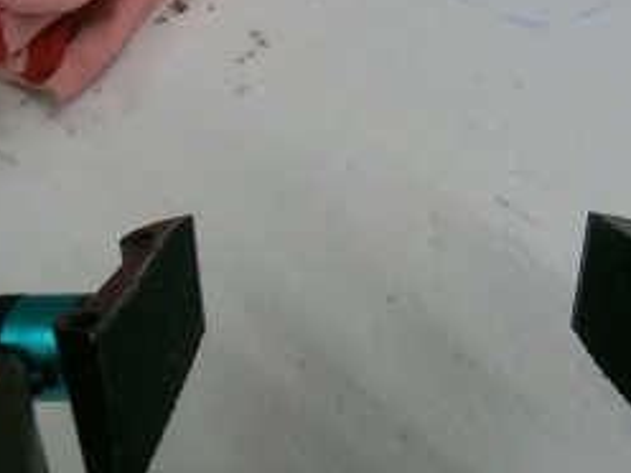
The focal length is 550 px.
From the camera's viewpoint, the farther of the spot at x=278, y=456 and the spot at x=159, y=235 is the spot at x=278, y=456.
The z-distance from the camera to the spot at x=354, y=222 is 15.1 cm.
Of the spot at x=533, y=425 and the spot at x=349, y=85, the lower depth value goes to the spot at x=533, y=425.
